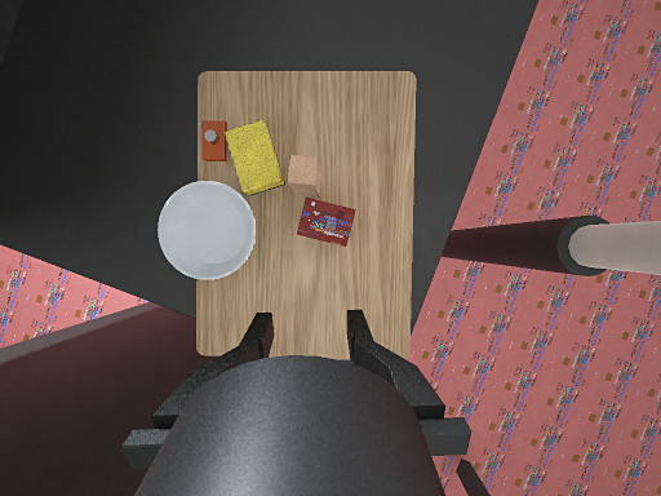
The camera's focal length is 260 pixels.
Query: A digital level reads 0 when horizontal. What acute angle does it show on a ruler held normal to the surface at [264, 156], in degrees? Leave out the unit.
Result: 90
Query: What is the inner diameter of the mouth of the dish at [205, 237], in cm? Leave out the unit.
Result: 14.1
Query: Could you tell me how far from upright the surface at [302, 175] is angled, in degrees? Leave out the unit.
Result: 90
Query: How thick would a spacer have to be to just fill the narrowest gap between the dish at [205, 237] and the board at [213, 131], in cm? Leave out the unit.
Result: 4.1
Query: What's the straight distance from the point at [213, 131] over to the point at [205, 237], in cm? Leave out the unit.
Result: 16.1
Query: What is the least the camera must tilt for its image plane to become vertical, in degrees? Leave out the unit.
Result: 88
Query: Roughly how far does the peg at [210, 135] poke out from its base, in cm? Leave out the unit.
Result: 1.2
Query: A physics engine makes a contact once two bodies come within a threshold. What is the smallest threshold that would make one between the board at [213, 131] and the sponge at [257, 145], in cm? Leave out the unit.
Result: 1.0
